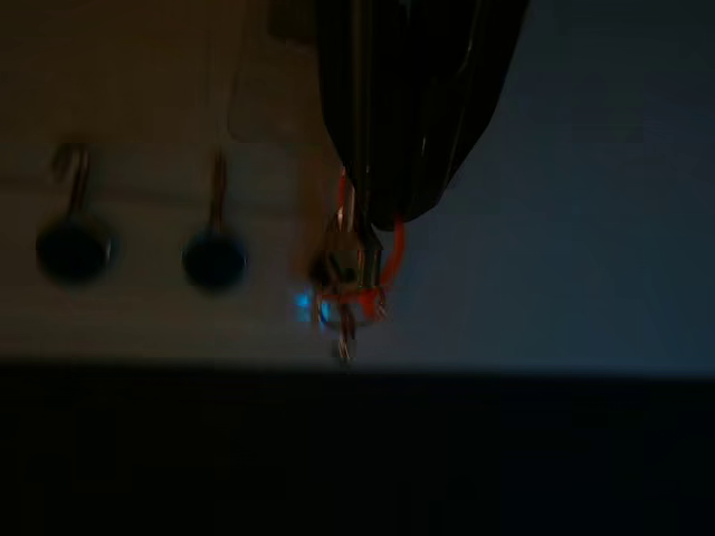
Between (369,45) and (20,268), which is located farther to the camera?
(20,268)

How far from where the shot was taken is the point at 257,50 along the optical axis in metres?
0.15

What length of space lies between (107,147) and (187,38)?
4.5cm

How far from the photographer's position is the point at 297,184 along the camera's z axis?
6.32 inches

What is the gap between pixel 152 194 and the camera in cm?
15.2

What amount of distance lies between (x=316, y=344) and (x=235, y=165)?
73mm

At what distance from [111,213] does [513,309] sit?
0.16 metres

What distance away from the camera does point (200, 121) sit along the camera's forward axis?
15.1 centimetres

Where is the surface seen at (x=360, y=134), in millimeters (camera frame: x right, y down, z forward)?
(0, -25, 77)

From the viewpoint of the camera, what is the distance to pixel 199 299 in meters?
0.16

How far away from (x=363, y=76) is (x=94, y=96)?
11.8cm

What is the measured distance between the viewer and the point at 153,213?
0.15 metres

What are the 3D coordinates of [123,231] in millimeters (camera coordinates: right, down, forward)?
(-82, -15, 153)

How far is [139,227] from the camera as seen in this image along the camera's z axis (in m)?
0.15

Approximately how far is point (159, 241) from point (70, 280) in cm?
3.1

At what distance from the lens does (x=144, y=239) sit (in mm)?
155

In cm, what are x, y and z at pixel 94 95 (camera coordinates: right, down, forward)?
(-8.6, -5.9, 14.3)

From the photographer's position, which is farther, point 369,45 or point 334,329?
point 334,329

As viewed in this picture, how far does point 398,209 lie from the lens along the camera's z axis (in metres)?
0.09

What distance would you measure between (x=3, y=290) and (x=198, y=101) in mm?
92

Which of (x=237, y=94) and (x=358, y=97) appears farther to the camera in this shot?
(x=237, y=94)
